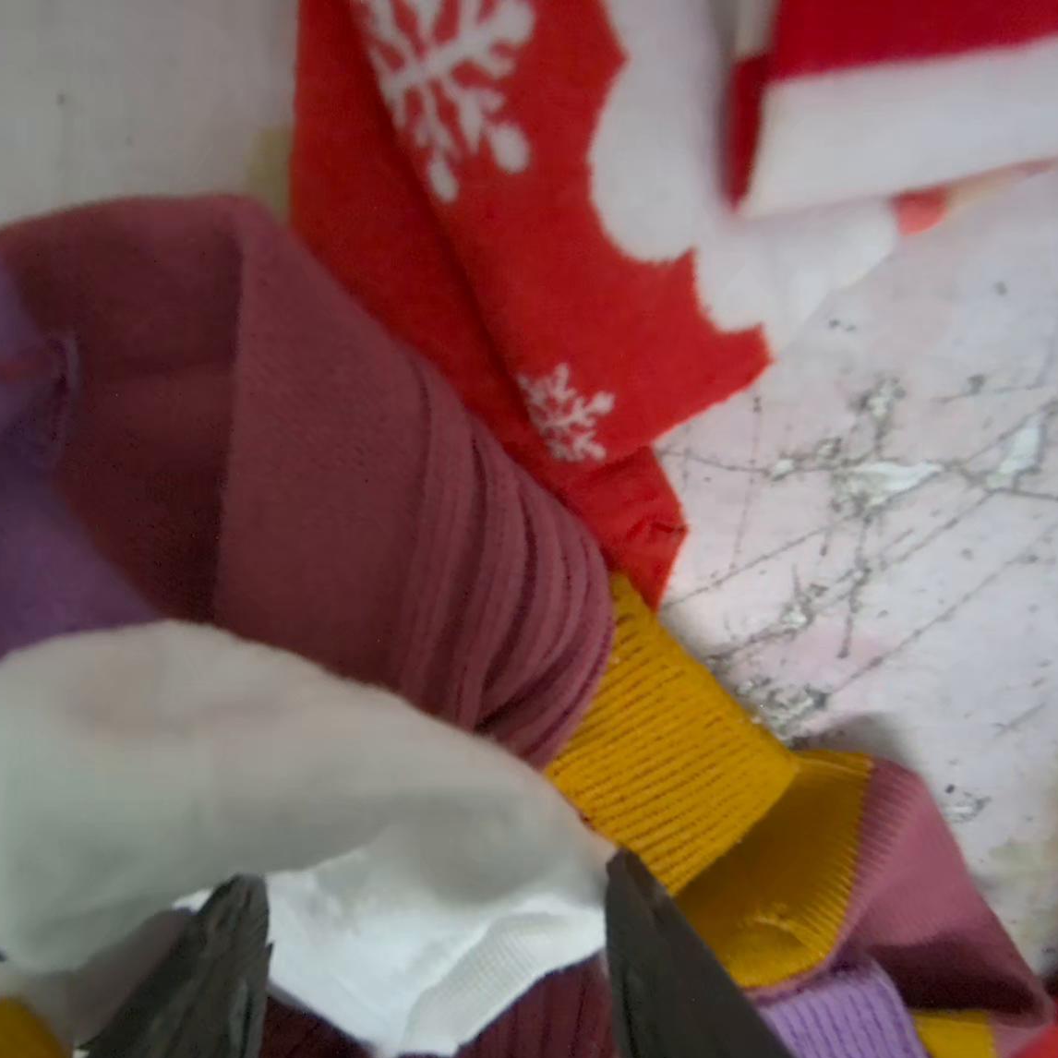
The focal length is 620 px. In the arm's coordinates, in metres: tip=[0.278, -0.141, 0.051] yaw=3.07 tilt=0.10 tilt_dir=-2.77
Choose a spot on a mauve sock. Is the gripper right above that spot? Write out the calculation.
Mauve sock: at (331, 482)
Going straight down, the gripper lands at: (420, 716)
Error right in the image ≈ -0.011 m
Error up in the image ≈ 0.060 m
Image right, in the arm's axes = (cos(yaw), sin(yaw)) = (cos(3.07), sin(3.07)) = (-0.997, 0.072)
Image up, in the arm's axes = (-sin(yaw), cos(yaw)) = (-0.072, -0.997)
Move = error right × image right + error up × image up = -0.011 × (-0.997, 0.072) + 0.060 × (-0.072, -0.997) = (0.007, -0.061) m
New position = tip + move = (0.278, -0.141) + (0.007, -0.061) = (0.285, -0.202) m
Length of the move = √(0.007² + (-0.061)²) = 0.061 m
Lined up (within 0.02 m)? 0.061 ≥ 0.02, so no
